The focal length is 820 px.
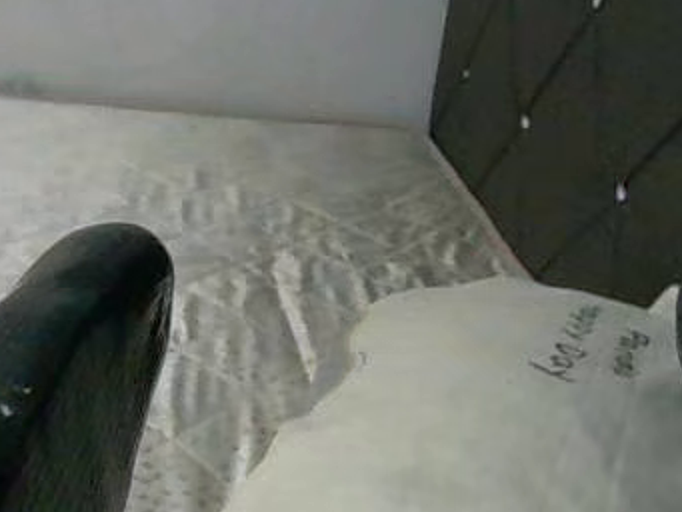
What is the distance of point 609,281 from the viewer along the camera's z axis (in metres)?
0.82

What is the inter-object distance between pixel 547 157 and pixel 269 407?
1.531 feet

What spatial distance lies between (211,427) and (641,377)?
1.140 feet

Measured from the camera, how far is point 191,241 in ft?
3.19

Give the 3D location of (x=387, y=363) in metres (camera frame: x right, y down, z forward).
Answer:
(0.031, 0.073, 0.561)

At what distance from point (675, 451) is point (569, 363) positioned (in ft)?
0.29

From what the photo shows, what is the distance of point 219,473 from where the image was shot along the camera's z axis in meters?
0.64

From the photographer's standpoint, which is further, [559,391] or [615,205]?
[615,205]

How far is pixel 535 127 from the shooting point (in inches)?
39.31

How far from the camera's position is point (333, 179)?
3.915ft

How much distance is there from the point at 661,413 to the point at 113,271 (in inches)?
19.80

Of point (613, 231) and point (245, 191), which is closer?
point (613, 231)

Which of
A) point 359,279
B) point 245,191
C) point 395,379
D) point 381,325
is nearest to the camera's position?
point 395,379

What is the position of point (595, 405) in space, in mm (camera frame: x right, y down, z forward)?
(159, 93, 505)

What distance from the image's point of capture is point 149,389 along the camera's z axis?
0.10m

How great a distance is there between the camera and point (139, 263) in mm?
93

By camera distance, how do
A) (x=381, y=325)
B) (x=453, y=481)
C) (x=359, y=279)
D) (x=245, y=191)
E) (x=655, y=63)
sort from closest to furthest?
(x=453, y=481)
(x=381, y=325)
(x=655, y=63)
(x=359, y=279)
(x=245, y=191)

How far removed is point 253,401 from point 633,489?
0.37 metres

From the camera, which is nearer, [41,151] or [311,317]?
[311,317]

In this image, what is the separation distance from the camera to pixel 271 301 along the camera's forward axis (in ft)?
2.88

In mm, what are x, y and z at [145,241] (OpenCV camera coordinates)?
(-23, -2, 97)

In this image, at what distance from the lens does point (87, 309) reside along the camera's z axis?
7.9 cm

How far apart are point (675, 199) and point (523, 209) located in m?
0.31
